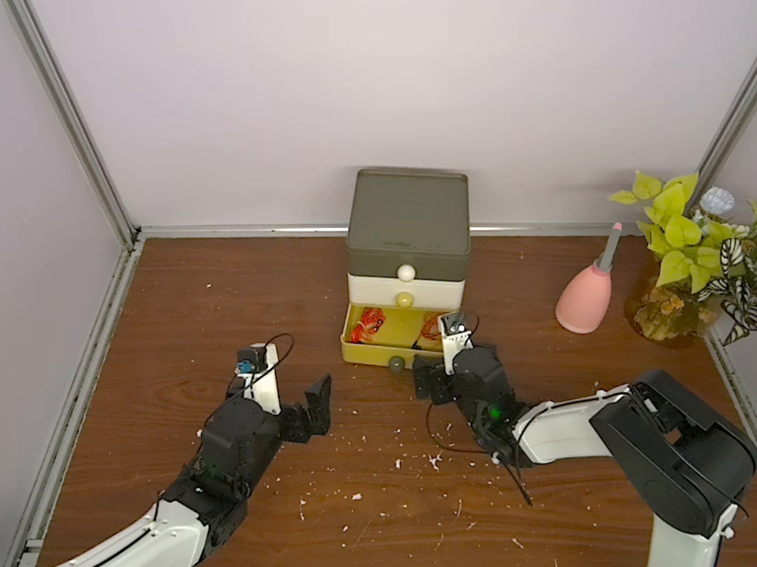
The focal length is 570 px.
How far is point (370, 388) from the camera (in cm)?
99.9
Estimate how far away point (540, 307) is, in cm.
110.5
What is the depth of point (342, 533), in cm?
84.3
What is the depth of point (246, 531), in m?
0.848
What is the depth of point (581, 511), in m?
0.862
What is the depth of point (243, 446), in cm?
64.7
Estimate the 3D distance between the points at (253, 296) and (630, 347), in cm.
72.9
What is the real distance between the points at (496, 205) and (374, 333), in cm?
43.0
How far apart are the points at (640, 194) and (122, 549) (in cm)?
90.3
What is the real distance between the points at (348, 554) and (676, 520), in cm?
47.0
